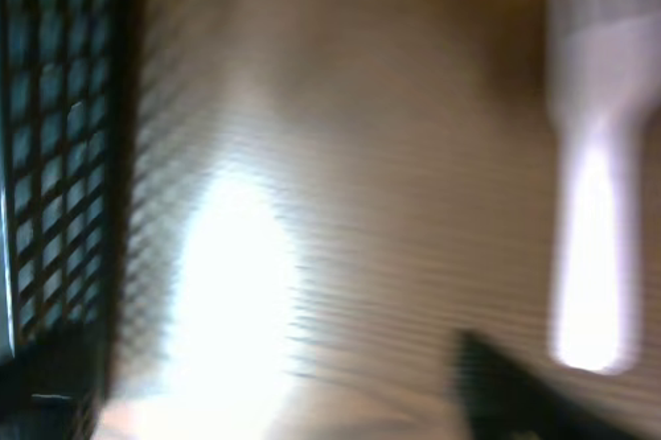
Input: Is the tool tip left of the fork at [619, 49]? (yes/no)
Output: yes
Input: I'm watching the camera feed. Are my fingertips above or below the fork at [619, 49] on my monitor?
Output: In the image, the fingertips are below the fork at [619, 49].
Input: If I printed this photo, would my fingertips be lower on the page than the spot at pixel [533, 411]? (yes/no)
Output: No.
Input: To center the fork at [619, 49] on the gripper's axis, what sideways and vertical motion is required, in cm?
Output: It's 11.5 cm right and 5.8 cm up in the gripper's frame.
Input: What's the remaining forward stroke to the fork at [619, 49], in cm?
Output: 7.8 cm in the pointing direction.
